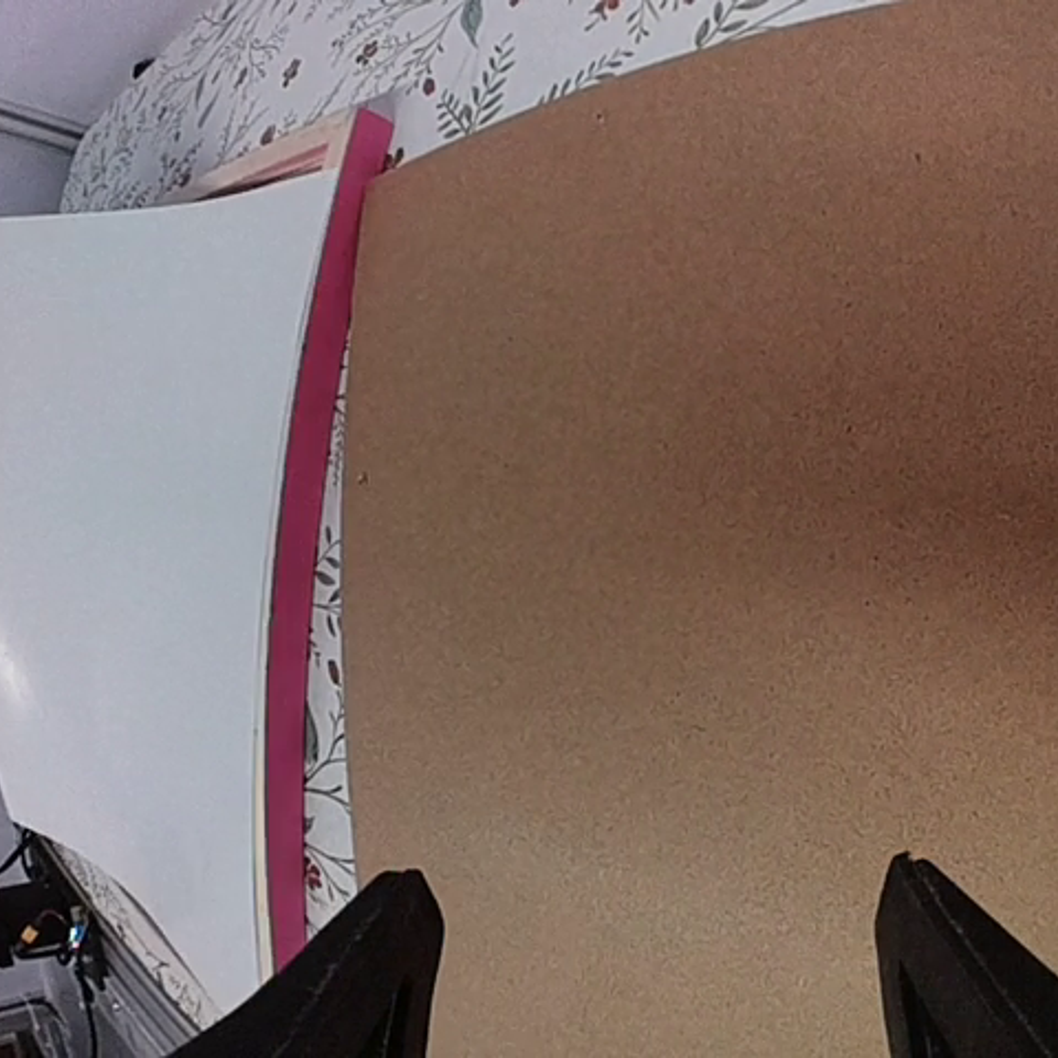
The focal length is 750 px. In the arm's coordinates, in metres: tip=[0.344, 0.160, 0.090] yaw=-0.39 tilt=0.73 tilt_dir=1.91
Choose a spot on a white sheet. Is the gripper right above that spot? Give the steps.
White sheet: pixel (117, 351)
Where the gripper would land: (833, 771)
Offset right in the image ≈ -0.308 m
Offset up in the image ≈ 0.158 m
Image right, in the arm's axes = (cos(yaw), sin(yaw)) = (cos(-0.39), sin(-0.39)) = (0.925, -0.380)
Image up, in the arm's axes = (-sin(yaw), cos(yaw)) = (0.380, 0.925)
Move = offset right × image right + offset up × image up = -0.308 × (0.925, -0.380) + 0.158 × (0.380, 0.925) = (-0.225, 0.263) m
New position = tip + move = (0.344, 0.160) + (-0.225, 0.263) = (0.119, 0.423) m
Distance to move = √((-0.225)² + 0.263²) = 0.346 m
Lined up (within 0.02 m)? 0.346 ≥ 0.02, so no
